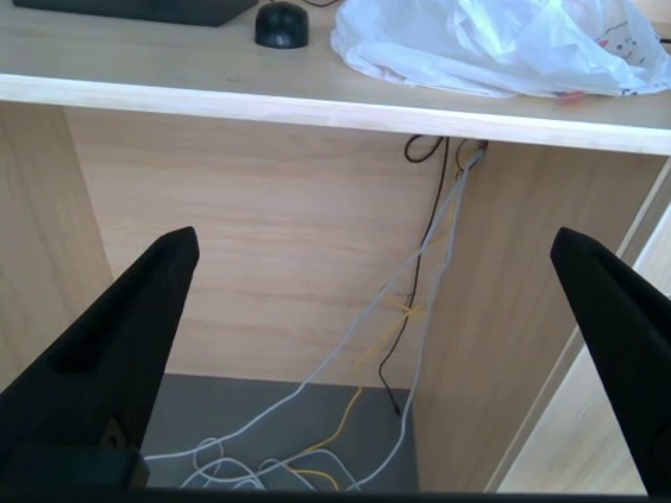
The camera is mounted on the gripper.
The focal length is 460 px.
### Can you tell how much farther the camera is from the surface at x=501, y=129 than from the surface at x=66, y=417 in m? Number only.
0.242

### Can you tell how much farther the camera is from the surface at x=345, y=341 than from the surface at x=545, y=111 in m? Number only.
0.776

### Can you tell how much farther the camera is from the surface at x=492, y=315 than from the surface at x=178, y=63 in m? Number only.
0.299

